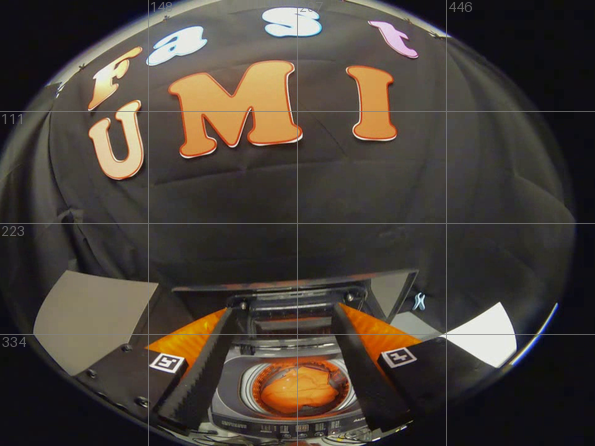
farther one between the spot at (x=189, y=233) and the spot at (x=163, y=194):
the spot at (x=189, y=233)
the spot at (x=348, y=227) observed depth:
29 in
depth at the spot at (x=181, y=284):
31 in
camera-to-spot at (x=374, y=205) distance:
28 in
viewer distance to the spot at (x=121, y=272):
28 in
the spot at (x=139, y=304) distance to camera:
8 in
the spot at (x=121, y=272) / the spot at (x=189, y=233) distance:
23 in
